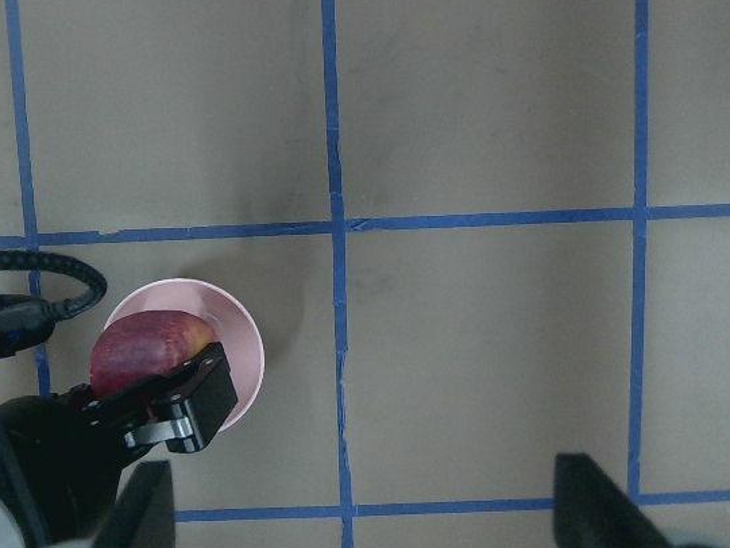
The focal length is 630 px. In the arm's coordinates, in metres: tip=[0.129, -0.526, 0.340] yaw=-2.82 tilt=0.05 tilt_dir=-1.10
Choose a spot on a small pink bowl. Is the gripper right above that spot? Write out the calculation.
Small pink bowl: pixel (200, 298)
Spot straight below the gripper: (335, 296)
Error right in the picture ≈ -0.102 m
Error up in the picture ≈ 0.005 m
Picture right, in the arm's axes = (cos(yaw), sin(yaw)) = (cos(-2.82), sin(-2.82)) = (-0.949, -0.316)
Picture up, in the arm's axes = (-sin(yaw), cos(yaw)) = (0.316, -0.949)
Move = error right × picture right + error up × picture up = -0.102 × (-0.949, -0.316) + 0.005 × (0.316, -0.949) = (0.098, 0.027) m
Goal = tip + move = (0.129, -0.526) + (0.098, 0.027) = (0.227, -0.499) m
Distance to move = √(0.098² + 0.027²) = 0.102 m
Lined up (within 0.02 m)? 0.102 ≥ 0.02, so no
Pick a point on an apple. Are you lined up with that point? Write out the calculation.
Apple: pixel (143, 344)
Spot straight below the gripper: (335, 296)
Error right in the picture ≈ -0.114 m
Error up in the picture ≈ -0.007 m
Picture right, in the arm's axes = (cos(yaw), sin(yaw)) = (cos(-2.82), sin(-2.82)) = (-0.949, -0.316)
Picture up, in the arm's axes = (-sin(yaw), cos(yaw)) = (0.316, -0.949)
Move = error right × picture right + error up × picture up = -0.114 × (-0.949, -0.316) + (-0.007) × (0.316, -0.949) = (0.106, 0.043) m
Goal = tip + move = (0.129, -0.526) + (0.106, 0.043) = (0.235, -0.483) m
Distance to move = √(0.106² + 0.043²) = 0.114 m
Lined up (within 0.02 m)? 0.114 ≥ 0.02, so no
